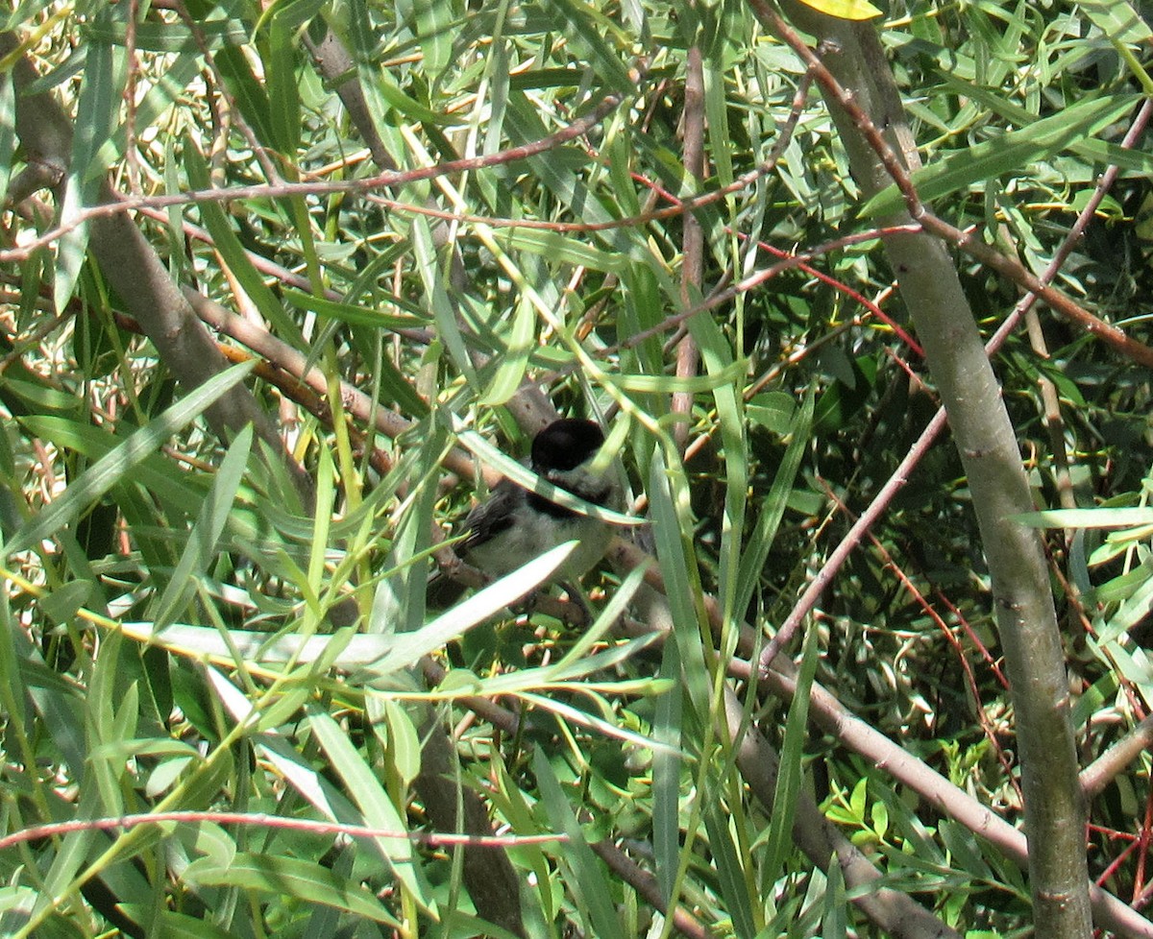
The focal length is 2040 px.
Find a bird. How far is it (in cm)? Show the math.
Position in the image: (542, 517)
Edge pixels: (485, 572), (603, 433)
Size in pixels = √((603 - 485)² + (572 - 433)²) = 182 px
Actual size ≈ 6.2 cm
Depth = focal length × actual size / size in pixels = 2040 × 6.2 / 182 = 69.5 cm
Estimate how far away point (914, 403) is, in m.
0.613
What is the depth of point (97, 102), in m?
0.372
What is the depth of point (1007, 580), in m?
0.419
